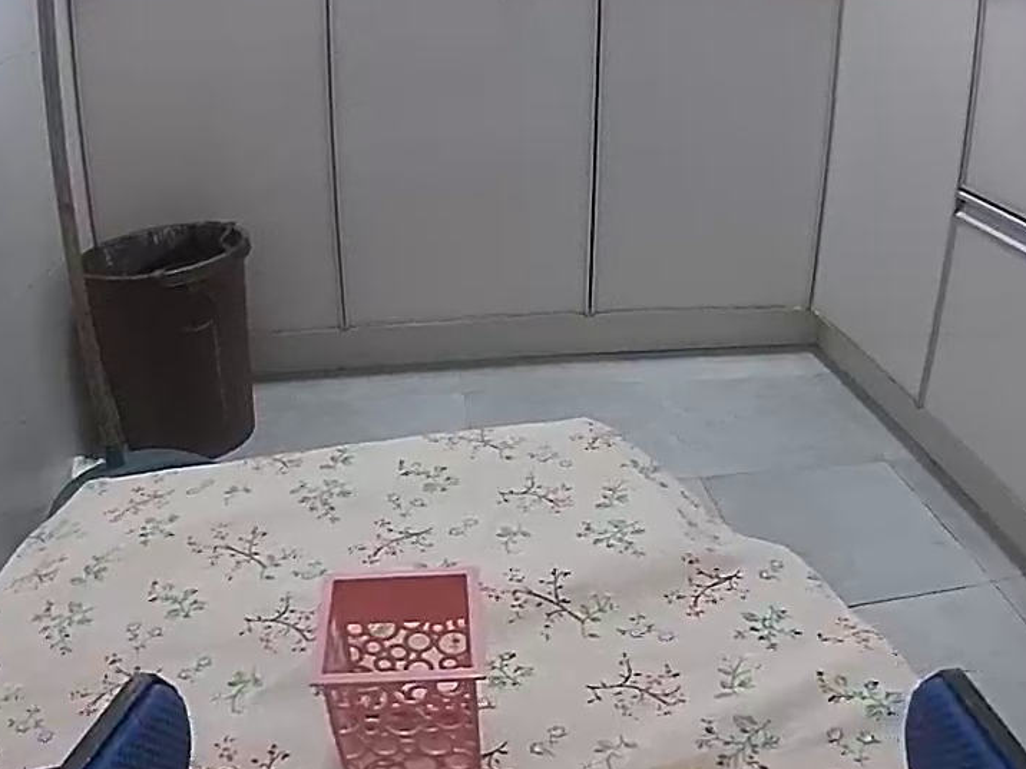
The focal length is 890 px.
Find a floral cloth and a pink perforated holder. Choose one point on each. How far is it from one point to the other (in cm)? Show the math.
Floral cloth: at (652, 642), depth ~ 53.1 cm
Pink perforated holder: at (413, 616), depth ~ 43.7 cm
Gap across the image ~ 13.6 cm
Depth gap = 53.1 - 43.7 = 9.4 cm
Distance = sqrt(gap across the image**2 + depth gap**2) = sqrt(13.6**2 + 9.4**2) = 16.5 cm
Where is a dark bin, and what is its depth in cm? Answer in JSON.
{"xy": [166, 292], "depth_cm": 105.3}
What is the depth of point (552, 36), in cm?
122.8
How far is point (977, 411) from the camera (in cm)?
106.5
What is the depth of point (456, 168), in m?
1.31
